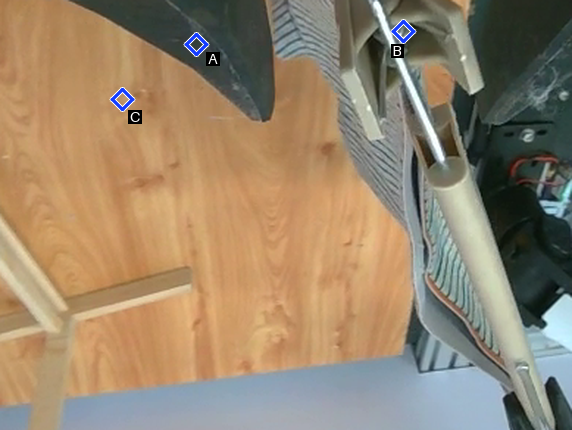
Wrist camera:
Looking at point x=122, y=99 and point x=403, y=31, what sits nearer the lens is point x=403, y=31.
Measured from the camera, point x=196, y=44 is 9.6 cm away.
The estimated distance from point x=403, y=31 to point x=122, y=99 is 44.3 cm.
